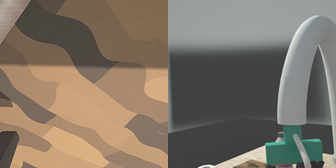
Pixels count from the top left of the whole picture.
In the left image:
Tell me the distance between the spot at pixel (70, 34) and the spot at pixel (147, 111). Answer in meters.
0.053 m
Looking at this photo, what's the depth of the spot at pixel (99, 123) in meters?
0.107 m
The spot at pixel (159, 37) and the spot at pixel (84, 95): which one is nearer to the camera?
the spot at pixel (159, 37)
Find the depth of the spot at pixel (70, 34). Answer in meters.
0.075 m
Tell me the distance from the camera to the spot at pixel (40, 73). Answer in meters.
0.089 m
